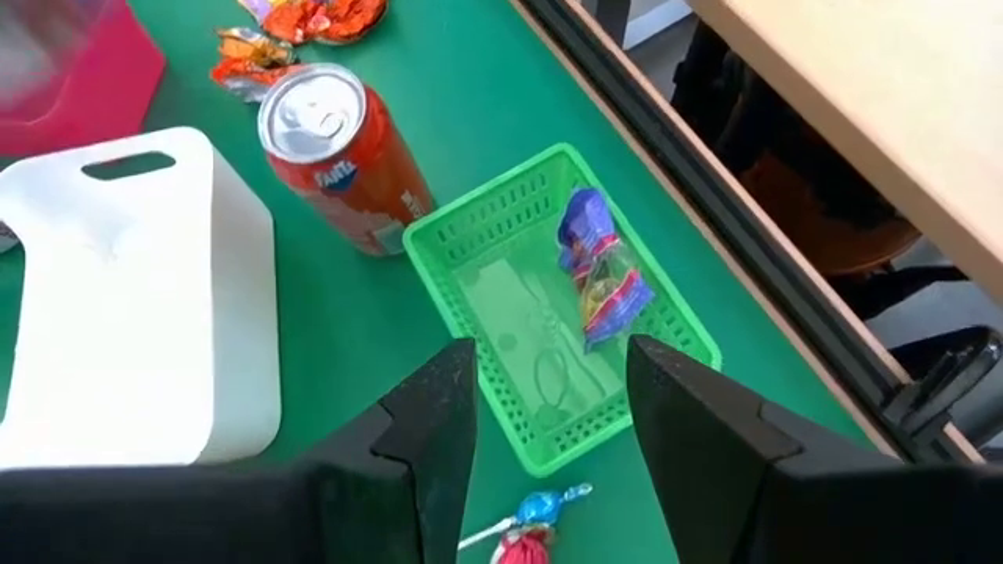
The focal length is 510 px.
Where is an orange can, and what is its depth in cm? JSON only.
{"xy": [347, 157], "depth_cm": 23.9}
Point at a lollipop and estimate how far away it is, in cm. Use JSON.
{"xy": [533, 517], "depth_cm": 27.6}
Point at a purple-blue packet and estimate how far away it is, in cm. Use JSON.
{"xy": [604, 282], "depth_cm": 28.2}
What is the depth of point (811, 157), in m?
0.731
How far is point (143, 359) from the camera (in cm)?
34.1
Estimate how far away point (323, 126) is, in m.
0.239
